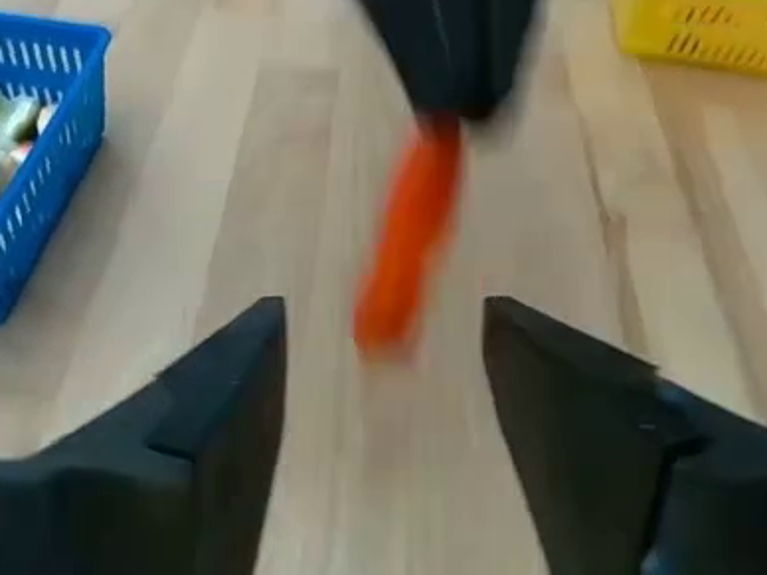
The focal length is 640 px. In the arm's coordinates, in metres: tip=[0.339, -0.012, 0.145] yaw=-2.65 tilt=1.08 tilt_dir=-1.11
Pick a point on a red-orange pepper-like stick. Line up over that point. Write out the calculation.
Red-orange pepper-like stick: pixel (426, 182)
Going straight down, the gripper lands at: (333, 569)
Error right in the picture ≈ 0.006 m
Error up in the picture ≈ 0.020 m
Picture right, in the arm's axes = (cos(yaw), sin(yaw)) = (cos(-2.65), sin(-2.65)) = (-0.882, -0.472)
Picture up, in the arm's axes = (-sin(yaw), cos(yaw)) = (0.472, -0.882)
Move = error right × picture right + error up × picture up = 0.006 × (-0.882, -0.472) + 0.020 × (0.472, -0.882) = (0.004, -0.020) m
Target = tip + move = (0.339, -0.012) + (0.004, -0.020) = (0.343, -0.032) m
Length of the move = √(0.004² + (-0.020)²) = 0.02040 m
Lined up to begin with (within 0.02 m)? 0.02040 ≥ 0.02, so no
